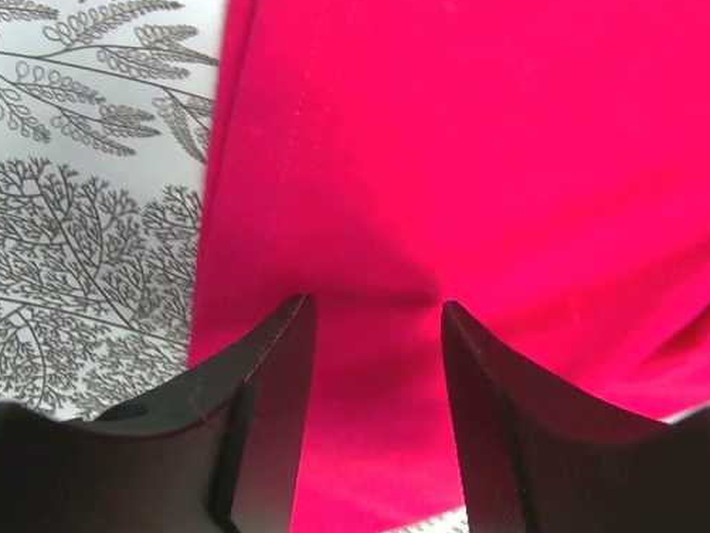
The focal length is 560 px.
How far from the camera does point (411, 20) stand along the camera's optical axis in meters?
0.121

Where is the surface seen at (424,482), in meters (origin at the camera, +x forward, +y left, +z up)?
(0.189, -0.024, -0.073)

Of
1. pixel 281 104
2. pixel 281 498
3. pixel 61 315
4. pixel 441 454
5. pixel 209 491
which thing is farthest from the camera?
pixel 441 454

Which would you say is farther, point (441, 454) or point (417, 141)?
point (441, 454)

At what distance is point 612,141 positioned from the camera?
13.9 cm

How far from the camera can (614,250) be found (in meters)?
0.152

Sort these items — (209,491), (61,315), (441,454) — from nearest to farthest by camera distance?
(209,491), (61,315), (441,454)

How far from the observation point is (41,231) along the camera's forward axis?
13.7cm

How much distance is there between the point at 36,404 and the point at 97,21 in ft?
0.353

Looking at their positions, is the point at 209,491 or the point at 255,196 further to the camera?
the point at 255,196

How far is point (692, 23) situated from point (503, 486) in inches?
4.77

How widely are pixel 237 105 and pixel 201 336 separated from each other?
6.5cm

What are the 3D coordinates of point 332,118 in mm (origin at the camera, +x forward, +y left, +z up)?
(131, 5, 35)

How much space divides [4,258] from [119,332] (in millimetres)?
33

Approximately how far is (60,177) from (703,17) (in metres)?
0.158

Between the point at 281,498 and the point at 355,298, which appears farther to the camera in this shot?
the point at 355,298

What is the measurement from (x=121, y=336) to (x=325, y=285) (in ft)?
0.188

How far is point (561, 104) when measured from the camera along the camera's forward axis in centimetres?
13.5

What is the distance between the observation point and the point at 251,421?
3.16 inches

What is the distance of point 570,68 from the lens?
131mm

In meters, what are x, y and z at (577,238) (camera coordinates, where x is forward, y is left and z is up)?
(0.150, -0.061, 0.008)

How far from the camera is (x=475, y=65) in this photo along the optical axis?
12.8 cm

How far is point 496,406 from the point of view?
0.262ft
